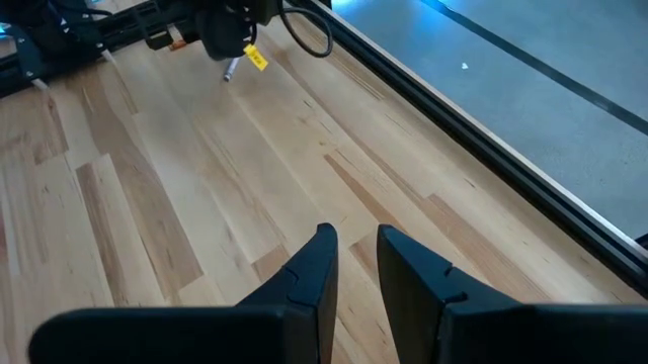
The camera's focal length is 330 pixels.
(1) Compare the depth of the orange crayon at [177, 44] and the spot at pixel [624, 28]; which is closer to the camera?
Solution: orange crayon at [177, 44]
(2) Compare the depth of the spot at pixel [422, 324] and the spot at pixel [352, 57]; which is closer to the camera?
Solution: spot at pixel [422, 324]
(3) Compare the depth of the spot at pixel [88, 246] and the spot at pixel [124, 47]; which is closer to the camera?
Solution: spot at pixel [88, 246]
(4) Compare the depth of the grey crayon at [231, 69] and the spot at pixel [122, 195]; which is closer to the camera?
Solution: spot at pixel [122, 195]
(5) What is the true 3D distance from the grey crayon at [231, 69] to the spot at pixel [122, 195], in m? Number only.
Solution: 0.236
(6) Estimate, in the real 3D scene, the distance from the spot at pixel [88, 246] to the orange crayon at [177, 44]. [m] Number only.
Solution: 0.293
